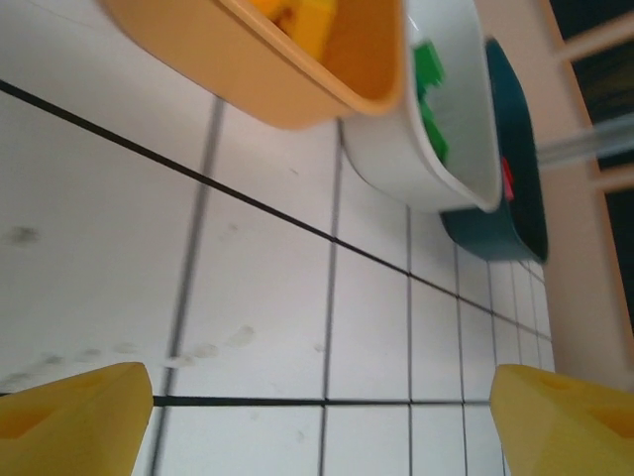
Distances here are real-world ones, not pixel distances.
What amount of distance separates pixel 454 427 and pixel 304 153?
270 mm

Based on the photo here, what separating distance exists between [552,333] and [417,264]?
0.531m

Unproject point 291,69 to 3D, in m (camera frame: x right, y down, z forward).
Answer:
(-0.010, -0.073, 0.167)

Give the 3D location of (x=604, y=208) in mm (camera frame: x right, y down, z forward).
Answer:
(544, -59, 728)

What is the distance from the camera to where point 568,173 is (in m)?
0.786

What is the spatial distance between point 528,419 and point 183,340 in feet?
0.439

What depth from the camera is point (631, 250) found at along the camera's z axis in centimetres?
68.3

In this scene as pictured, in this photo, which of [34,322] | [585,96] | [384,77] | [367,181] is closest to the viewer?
[34,322]

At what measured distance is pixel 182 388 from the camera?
164mm

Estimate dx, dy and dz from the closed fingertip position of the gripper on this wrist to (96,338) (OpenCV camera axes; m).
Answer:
(-0.081, 0.002, 0.049)

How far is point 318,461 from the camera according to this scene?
0.214m

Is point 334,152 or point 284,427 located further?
point 334,152

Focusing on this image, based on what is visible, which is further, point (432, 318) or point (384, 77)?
point (432, 318)

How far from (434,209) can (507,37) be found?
0.390 metres

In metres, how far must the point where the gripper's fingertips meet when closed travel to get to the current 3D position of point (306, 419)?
0.135

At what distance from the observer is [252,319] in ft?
0.647

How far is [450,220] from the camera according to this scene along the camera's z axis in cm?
39.1

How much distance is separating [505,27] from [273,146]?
1.645 ft

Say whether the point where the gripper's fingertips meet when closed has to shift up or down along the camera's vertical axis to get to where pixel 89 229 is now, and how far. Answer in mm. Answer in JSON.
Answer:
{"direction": "up", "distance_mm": 38}

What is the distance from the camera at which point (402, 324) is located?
30.6 cm

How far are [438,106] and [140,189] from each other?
0.325m

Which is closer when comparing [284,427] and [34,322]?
[34,322]

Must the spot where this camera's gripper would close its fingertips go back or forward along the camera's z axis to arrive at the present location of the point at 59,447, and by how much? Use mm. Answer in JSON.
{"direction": "back", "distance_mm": 30}

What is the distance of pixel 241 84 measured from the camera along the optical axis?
0.186m

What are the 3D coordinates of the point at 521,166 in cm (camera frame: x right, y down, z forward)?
(26.4, -9.5, 49.8)

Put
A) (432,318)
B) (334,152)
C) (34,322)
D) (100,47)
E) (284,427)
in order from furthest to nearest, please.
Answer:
1. (432,318)
2. (334,152)
3. (284,427)
4. (100,47)
5. (34,322)

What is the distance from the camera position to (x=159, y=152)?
6.86 inches
